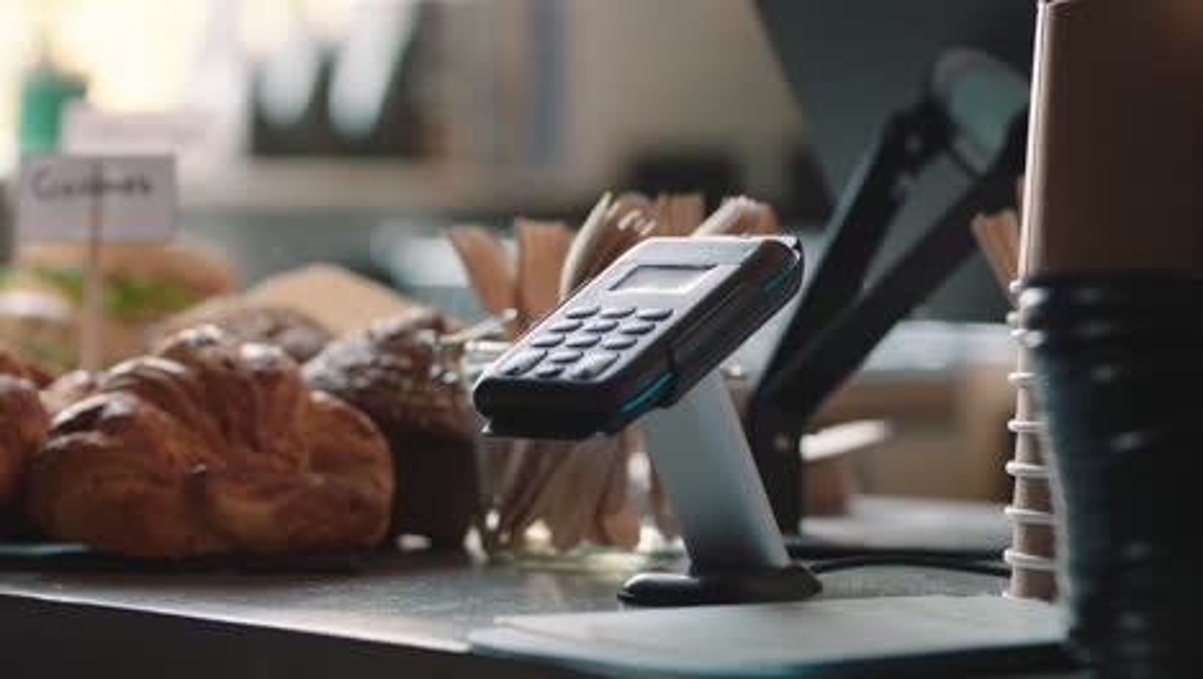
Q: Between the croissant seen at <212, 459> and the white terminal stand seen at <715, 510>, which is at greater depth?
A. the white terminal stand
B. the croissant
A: B
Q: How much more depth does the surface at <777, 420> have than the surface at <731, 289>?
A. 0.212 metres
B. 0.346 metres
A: B
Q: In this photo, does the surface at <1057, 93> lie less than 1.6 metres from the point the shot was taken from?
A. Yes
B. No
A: A
